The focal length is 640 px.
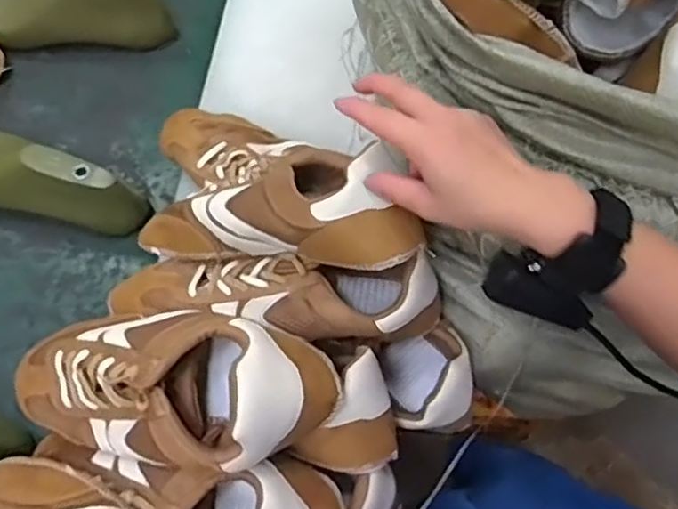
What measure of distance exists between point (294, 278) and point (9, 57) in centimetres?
54.7

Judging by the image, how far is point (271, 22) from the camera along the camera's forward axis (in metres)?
0.764

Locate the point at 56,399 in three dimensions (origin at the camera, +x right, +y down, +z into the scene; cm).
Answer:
(-21.2, 10.9, 50.0)

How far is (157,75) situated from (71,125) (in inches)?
4.74

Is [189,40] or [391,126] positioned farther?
[189,40]

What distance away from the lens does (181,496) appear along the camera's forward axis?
0.458 m

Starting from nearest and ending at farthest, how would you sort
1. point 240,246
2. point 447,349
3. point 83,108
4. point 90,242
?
point 240,246 → point 447,349 → point 90,242 → point 83,108

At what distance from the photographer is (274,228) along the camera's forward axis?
480 mm

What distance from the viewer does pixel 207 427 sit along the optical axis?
1.539ft

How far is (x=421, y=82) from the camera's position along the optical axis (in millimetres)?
505

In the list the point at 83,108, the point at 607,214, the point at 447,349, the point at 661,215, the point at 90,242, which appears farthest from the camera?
the point at 83,108

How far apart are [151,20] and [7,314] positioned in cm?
38.4

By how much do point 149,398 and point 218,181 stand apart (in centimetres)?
25.9

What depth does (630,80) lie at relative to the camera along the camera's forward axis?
1.523 ft

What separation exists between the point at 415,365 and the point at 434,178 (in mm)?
268

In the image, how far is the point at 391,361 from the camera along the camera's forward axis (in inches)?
23.67

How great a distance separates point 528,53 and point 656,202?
0.447 feet

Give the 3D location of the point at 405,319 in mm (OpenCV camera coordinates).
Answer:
(52, 51, 504)

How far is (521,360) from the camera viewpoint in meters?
0.573

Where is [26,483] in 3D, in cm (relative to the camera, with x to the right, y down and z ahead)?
(-22.4, 16.4, 48.1)

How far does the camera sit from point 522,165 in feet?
1.271

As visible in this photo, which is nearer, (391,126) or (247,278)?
(391,126)

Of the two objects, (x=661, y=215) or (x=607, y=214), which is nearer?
(x=607, y=214)
